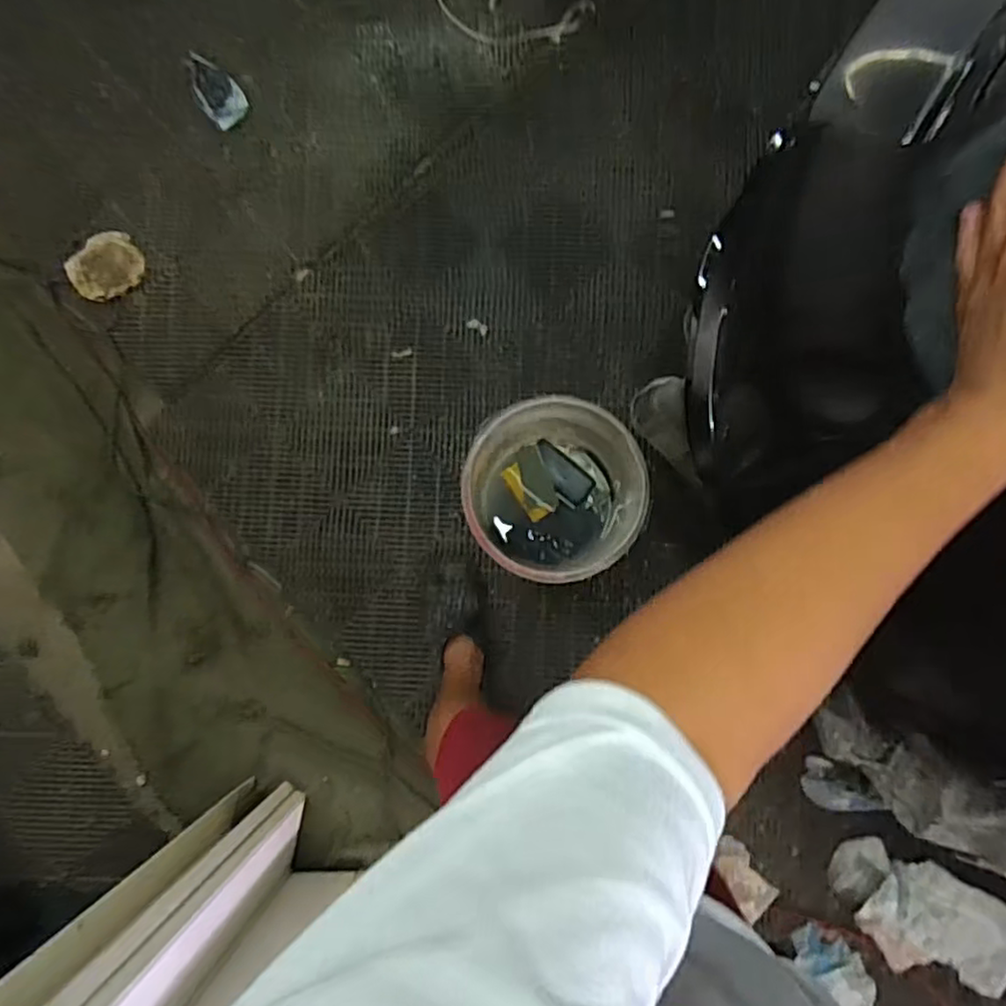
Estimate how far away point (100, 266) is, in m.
1.462
